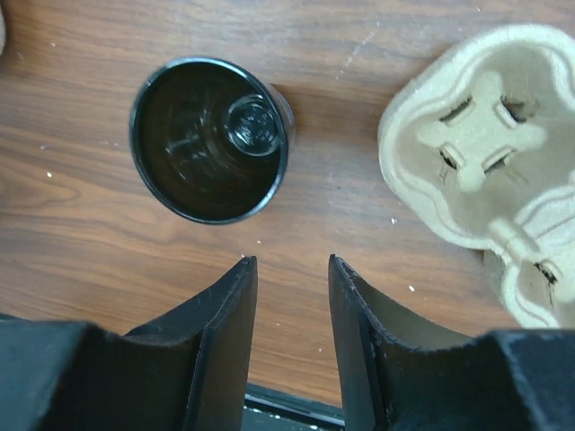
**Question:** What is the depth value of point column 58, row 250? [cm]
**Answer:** 37.0 cm

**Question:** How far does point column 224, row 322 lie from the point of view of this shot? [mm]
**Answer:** 83 mm

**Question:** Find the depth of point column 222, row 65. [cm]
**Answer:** 16.9 cm

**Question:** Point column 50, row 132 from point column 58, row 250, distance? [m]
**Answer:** 0.126 m

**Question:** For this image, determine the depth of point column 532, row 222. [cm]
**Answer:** 19.3 cm

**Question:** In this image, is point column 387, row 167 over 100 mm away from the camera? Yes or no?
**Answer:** yes

